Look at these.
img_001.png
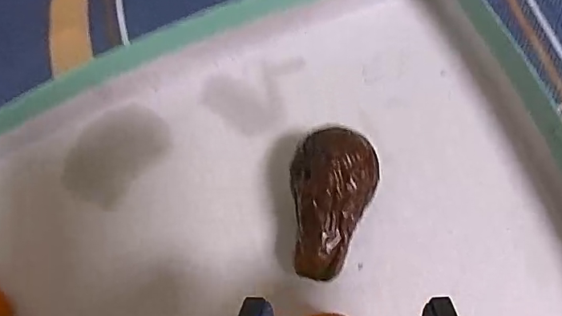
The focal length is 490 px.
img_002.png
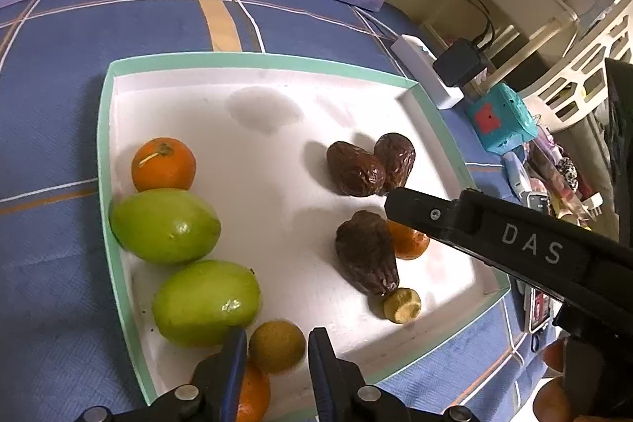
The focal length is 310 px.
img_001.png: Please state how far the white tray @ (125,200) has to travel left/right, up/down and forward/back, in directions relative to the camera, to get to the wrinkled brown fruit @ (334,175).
Right: 3.7 in, up: 0.4 in and back: 1.3 in
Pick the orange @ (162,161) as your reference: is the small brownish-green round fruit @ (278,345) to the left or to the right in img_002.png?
Right
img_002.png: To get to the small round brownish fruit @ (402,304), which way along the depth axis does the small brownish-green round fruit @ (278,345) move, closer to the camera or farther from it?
Farther
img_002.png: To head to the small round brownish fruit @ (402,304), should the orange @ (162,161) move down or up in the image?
Down
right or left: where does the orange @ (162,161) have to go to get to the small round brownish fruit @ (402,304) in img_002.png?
Right
